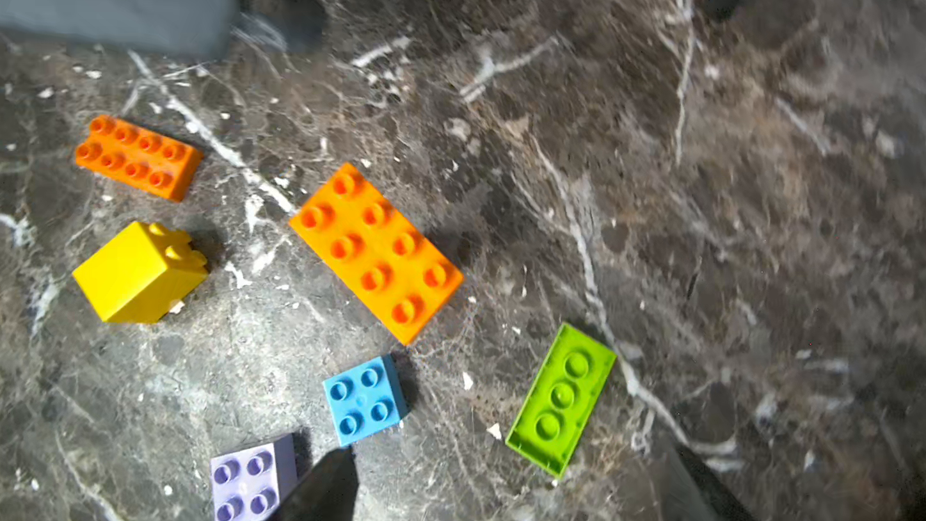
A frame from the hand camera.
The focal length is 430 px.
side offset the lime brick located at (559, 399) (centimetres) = right by 3.0
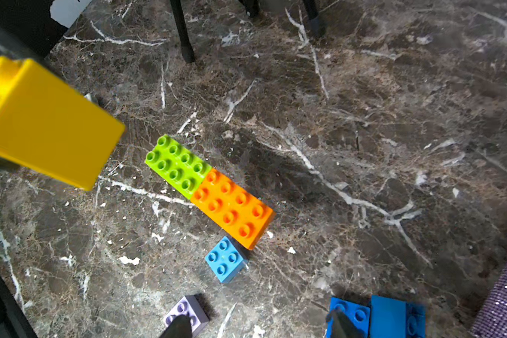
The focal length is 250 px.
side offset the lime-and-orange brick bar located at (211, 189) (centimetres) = left by 3.7
